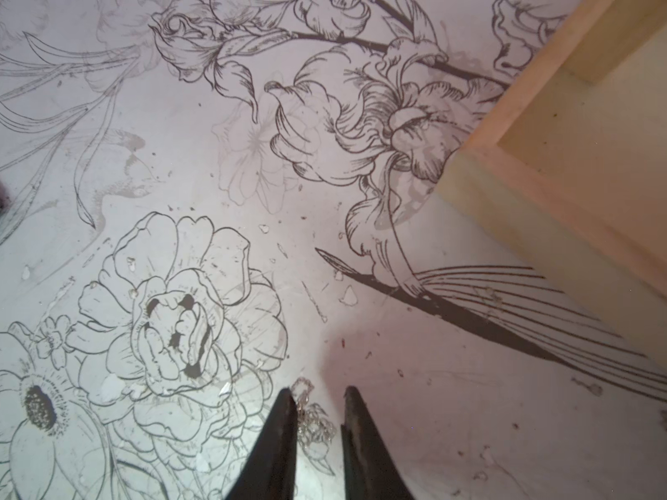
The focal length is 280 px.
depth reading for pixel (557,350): 108 millimetres.
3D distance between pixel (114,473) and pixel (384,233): 158 millimetres.
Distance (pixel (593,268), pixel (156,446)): 177 millimetres.
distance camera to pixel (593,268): 86 millimetres.
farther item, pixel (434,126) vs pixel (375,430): Pixel (434,126).
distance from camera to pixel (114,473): 124 millimetres.
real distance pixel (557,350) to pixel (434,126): 93 millimetres.
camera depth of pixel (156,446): 123 millimetres.
